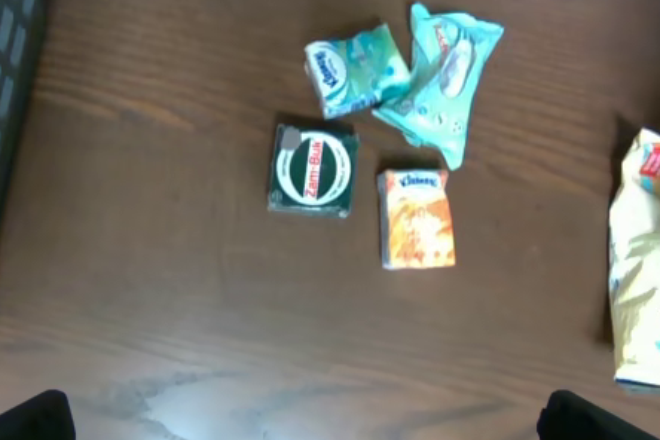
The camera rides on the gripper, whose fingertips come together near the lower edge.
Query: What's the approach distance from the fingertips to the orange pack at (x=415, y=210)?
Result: 10.3 inches
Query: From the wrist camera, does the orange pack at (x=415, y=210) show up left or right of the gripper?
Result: Right
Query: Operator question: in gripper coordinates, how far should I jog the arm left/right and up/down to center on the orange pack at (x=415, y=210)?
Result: Right: 3.3 inches, down: 2.3 inches
